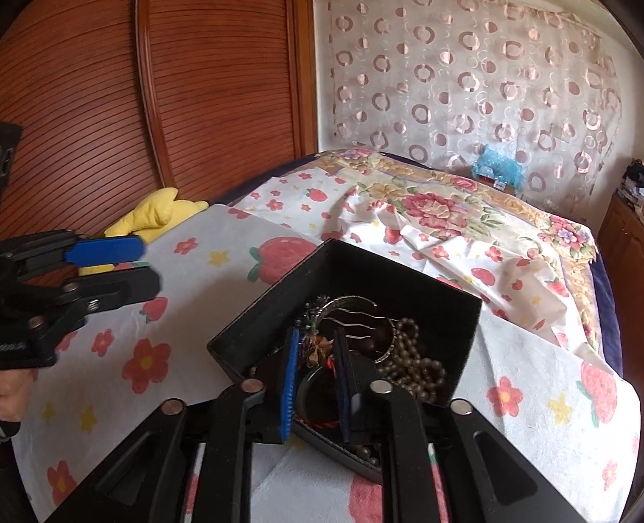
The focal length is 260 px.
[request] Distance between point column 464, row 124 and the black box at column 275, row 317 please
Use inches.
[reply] 75.5 in
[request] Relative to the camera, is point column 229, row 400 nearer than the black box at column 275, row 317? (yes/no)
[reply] Yes
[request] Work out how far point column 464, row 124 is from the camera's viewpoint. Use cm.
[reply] 144.6 cm
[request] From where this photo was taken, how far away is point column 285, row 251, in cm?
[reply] 29.0 cm
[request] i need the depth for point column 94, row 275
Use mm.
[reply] 87 mm
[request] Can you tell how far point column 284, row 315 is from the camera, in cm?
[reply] 18.7 cm
